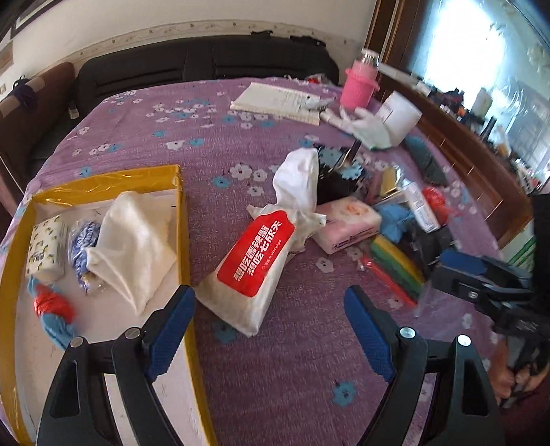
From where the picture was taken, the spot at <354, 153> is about 23.6 cm away.
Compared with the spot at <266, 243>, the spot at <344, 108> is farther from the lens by 26.9 cm.
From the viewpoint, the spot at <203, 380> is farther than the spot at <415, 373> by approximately 8.3 cm.
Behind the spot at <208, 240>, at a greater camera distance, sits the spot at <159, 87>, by 26.7 cm.
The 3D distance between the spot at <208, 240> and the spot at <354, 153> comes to 18.8 cm.
